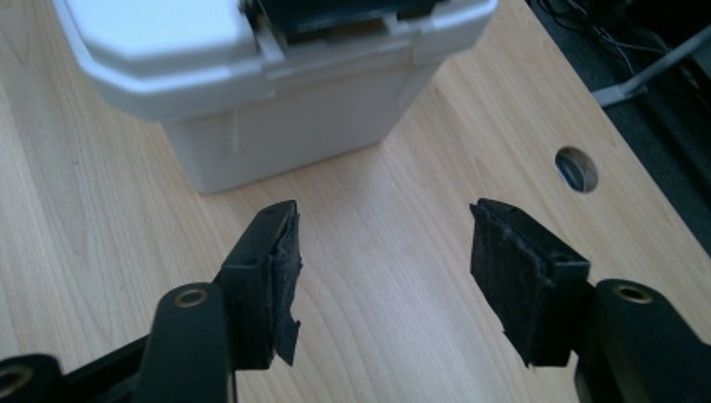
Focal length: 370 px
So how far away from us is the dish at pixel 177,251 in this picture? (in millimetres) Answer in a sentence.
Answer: I can't find the dish in this picture.
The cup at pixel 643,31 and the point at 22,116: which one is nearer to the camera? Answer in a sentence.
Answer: This photo doesn't show any cup.
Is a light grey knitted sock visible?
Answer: No.
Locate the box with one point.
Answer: 252,76
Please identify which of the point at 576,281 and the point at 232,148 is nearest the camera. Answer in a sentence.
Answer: The point at 576,281 is the nearer one.
